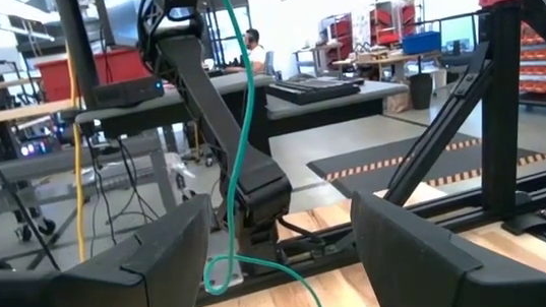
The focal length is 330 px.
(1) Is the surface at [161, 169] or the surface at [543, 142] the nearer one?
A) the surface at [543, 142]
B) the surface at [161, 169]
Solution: B
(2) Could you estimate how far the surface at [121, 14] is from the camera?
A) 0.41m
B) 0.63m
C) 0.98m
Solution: B
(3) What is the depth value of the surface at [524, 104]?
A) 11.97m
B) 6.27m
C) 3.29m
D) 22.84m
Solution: C
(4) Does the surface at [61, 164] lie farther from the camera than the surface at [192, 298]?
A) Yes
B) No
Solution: A
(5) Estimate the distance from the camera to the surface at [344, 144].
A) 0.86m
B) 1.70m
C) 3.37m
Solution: C
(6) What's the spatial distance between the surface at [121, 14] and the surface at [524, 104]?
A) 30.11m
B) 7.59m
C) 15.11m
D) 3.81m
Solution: D
